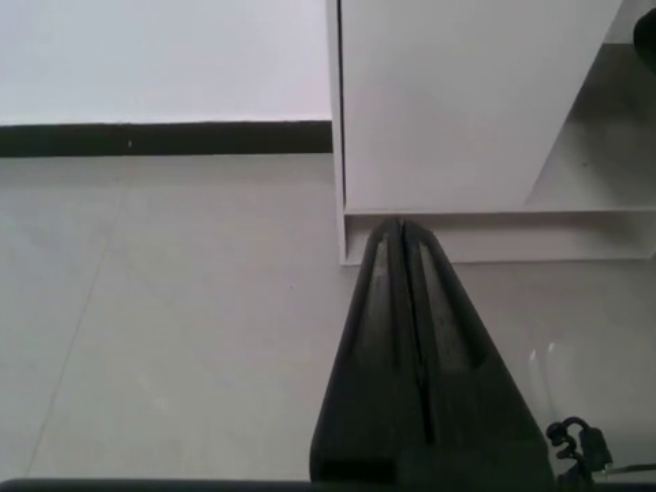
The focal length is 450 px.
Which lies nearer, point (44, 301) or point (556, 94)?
point (556, 94)

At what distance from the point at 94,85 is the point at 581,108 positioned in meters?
0.715

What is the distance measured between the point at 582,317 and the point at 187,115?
0.658 metres

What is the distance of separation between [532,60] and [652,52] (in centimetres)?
9.4

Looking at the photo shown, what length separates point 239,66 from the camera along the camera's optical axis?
65.5 centimetres

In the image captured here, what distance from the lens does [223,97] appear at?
69.5cm

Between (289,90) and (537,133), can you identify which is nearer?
(537,133)

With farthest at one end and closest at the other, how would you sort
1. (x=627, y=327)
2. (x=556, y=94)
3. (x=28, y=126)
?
(x=28, y=126) → (x=627, y=327) → (x=556, y=94)

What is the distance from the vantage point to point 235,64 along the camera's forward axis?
2.144 feet

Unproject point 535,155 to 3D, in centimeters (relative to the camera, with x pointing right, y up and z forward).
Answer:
(22.9, 10.1, 47.3)

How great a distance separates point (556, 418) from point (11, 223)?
80.9 cm

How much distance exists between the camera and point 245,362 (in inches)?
22.18

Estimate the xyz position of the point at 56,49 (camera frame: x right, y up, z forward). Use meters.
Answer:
(-0.371, 0.269, 0.640)

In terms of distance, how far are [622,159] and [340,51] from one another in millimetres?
425

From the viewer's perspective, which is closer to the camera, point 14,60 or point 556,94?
point 556,94

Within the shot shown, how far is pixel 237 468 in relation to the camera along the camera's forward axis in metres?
0.491

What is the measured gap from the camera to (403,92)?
41.2 centimetres

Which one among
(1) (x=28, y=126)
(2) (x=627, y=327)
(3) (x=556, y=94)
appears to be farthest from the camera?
(1) (x=28, y=126)

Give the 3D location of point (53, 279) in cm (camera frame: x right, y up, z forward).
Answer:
(-37.9, -4.7, 64.5)

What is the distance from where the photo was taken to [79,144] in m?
0.752

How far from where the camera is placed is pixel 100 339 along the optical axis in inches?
23.24

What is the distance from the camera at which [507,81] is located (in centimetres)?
40.4

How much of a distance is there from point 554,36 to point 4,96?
2.462ft
